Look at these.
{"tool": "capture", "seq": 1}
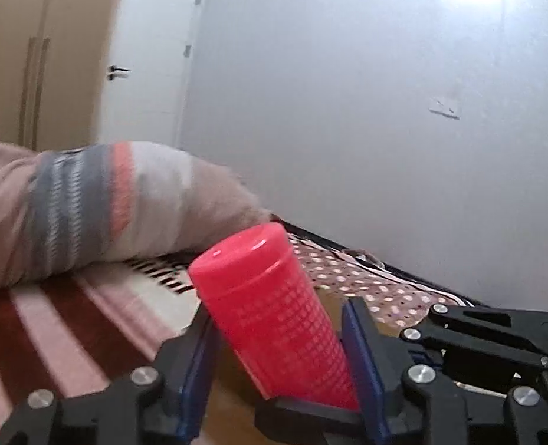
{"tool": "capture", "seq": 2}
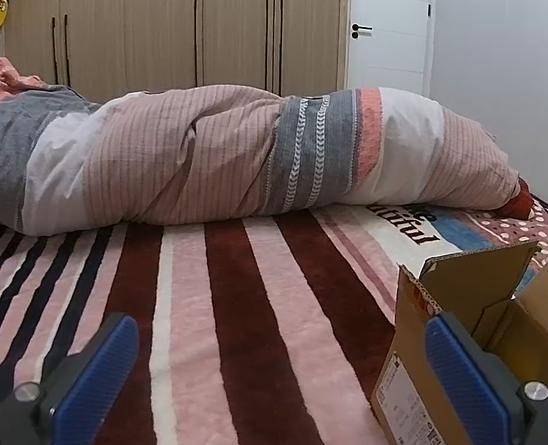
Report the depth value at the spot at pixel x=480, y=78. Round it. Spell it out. Two hundred fifteen centimetres.
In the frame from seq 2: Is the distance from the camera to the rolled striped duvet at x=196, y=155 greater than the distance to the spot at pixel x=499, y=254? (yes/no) Yes.
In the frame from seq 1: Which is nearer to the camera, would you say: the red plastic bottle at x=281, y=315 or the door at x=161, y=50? The red plastic bottle.
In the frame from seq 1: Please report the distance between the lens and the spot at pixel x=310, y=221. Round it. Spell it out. Two hundred thirty-seven centimetres.
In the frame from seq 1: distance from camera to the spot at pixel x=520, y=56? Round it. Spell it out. One hundred thirty-seven centimetres.
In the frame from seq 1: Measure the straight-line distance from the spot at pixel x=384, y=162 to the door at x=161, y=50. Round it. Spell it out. Two hundred four centimetres.
